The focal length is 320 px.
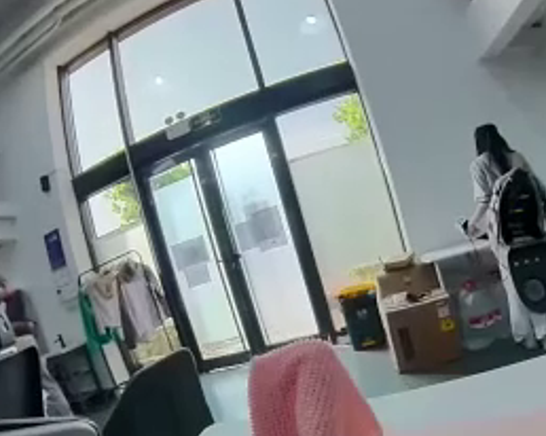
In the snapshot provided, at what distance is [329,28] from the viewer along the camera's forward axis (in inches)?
122.43

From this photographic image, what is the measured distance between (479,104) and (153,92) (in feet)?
10.762

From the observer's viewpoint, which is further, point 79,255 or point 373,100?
point 79,255

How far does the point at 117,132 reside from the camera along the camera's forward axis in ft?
12.042

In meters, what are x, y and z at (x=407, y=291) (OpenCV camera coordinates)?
(0.985, 0.513, 2.179)

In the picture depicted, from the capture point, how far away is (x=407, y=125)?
2624 millimetres

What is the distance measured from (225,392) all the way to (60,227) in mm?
2711

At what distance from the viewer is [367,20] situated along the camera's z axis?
2.780 meters

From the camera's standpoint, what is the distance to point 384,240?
2853 millimetres

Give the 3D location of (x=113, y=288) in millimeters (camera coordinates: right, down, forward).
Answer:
(-1646, 664, 3118)

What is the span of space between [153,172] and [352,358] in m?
2.778

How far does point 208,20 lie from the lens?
3.474 meters

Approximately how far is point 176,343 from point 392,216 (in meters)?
2.598

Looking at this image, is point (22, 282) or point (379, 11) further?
point (22, 282)

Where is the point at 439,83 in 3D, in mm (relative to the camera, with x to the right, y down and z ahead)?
(1386, -1225, 2565)

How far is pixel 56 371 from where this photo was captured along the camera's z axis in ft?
10.572

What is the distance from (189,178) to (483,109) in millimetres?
2856

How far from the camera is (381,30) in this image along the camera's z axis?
2.735 m

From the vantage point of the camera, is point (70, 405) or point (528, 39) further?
point (70, 405)

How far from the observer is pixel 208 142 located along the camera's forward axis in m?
3.360

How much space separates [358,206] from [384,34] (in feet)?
5.234
